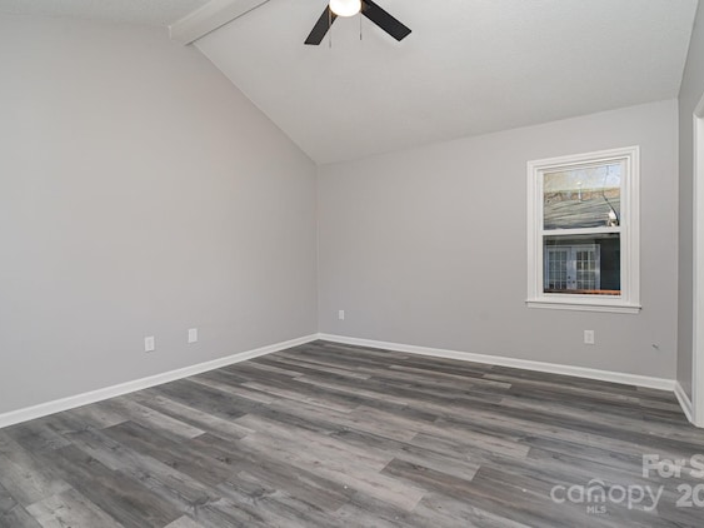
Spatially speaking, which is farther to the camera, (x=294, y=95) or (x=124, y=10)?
(x=294, y=95)

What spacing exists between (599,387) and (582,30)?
2845mm

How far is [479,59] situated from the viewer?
10.3ft

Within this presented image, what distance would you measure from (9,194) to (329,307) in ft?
11.2

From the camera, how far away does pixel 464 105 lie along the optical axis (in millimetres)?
3629

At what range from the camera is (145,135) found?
3501 mm

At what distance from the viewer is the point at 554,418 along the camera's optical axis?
258 centimetres

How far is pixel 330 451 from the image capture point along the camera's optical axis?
2256 mm

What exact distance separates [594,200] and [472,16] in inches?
78.0

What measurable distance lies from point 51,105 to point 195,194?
1.25m

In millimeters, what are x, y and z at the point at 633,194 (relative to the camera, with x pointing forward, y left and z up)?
(3172, -2454, 604)

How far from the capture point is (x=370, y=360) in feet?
13.8

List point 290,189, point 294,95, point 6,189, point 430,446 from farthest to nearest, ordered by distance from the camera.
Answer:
point 290,189 → point 294,95 → point 6,189 → point 430,446

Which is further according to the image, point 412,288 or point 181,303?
point 412,288

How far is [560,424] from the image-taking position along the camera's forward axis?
248 cm

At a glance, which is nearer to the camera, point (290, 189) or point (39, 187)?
point (39, 187)

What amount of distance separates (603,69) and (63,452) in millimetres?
4615

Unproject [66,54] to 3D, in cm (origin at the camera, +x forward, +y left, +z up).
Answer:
(301, 217, 160)

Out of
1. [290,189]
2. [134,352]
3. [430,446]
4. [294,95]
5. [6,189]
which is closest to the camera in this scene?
[430,446]

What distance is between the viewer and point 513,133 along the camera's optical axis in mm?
3753

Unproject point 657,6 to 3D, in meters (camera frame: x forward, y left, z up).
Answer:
(2.42, -2.03, 1.71)

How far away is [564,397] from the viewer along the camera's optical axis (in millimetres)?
2958

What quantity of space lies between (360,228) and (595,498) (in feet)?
12.1
